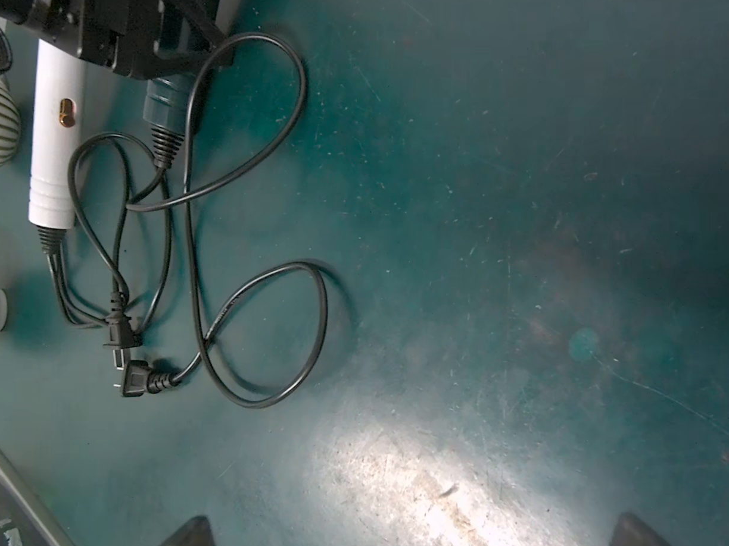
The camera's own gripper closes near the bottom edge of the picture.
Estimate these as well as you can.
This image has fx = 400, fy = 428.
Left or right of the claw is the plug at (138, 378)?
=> The plug at (138, 378)? left.
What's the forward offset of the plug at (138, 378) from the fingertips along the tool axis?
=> Approximately 20.6 cm.
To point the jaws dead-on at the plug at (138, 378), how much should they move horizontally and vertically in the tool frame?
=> It's 22.0 cm to the left and 10.3 cm down.
